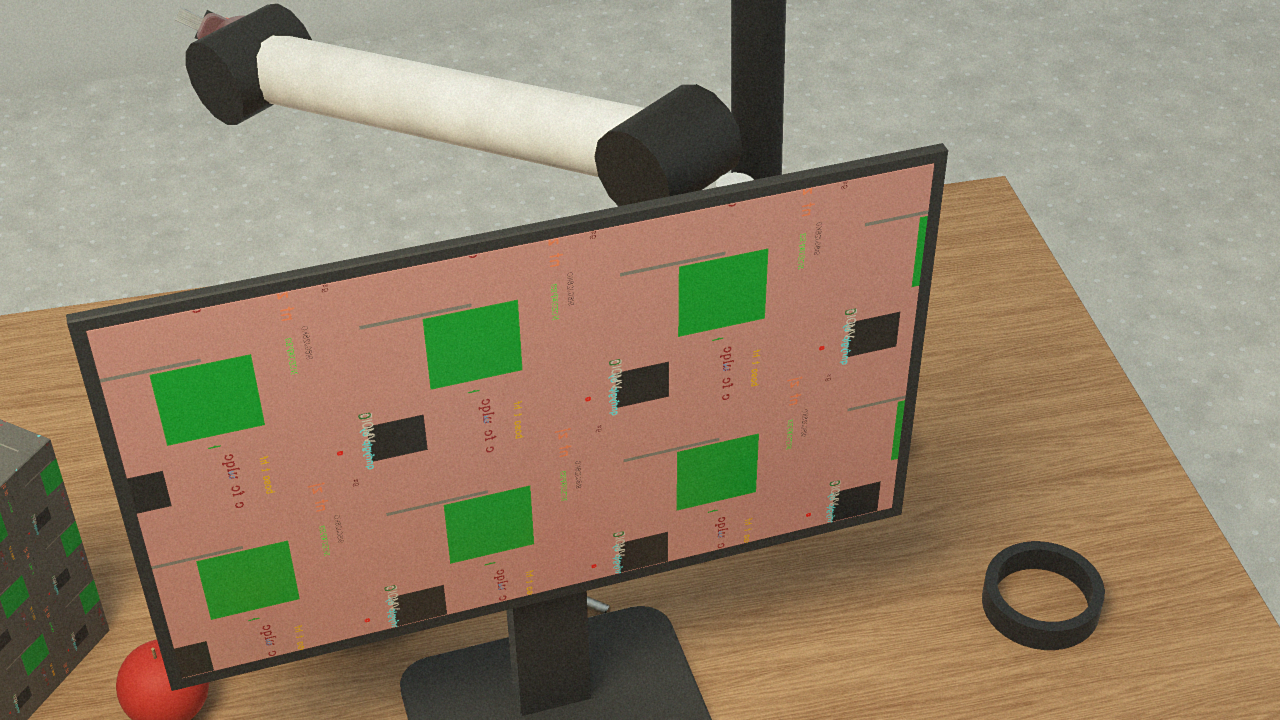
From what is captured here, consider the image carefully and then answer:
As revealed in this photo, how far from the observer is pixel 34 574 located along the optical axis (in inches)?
53.86

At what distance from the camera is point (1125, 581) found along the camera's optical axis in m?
1.513

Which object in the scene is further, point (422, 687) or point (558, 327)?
point (422, 687)

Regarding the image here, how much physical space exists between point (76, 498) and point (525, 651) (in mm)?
475

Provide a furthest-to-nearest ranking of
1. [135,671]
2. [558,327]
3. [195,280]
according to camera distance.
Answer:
1. [195,280]
2. [135,671]
3. [558,327]

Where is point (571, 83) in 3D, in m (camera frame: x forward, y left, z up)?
(3.530, 0.131, 0.529)

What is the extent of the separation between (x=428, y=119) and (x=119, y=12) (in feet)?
7.004

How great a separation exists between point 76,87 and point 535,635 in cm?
251.0

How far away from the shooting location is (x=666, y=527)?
129.7 centimetres

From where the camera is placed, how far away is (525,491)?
1.230 m

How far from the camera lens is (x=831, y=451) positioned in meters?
1.298

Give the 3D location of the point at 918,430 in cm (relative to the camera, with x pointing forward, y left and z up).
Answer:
(164.5, -24.8, -6.3)

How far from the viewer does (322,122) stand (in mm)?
3440

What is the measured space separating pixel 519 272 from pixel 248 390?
0.578 ft

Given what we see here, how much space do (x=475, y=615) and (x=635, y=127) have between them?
1.311 feet

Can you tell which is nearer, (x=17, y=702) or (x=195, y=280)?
(x=17, y=702)

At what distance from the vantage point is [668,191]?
1.426 metres

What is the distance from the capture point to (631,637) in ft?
4.790

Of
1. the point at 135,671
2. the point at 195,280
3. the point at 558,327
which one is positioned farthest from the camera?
the point at 195,280

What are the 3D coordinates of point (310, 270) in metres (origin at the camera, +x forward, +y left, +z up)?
(1.063, 0.190, 0.052)

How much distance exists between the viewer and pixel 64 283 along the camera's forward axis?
309.6cm

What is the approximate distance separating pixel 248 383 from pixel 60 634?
1.425ft

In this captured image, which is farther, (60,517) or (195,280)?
(195,280)
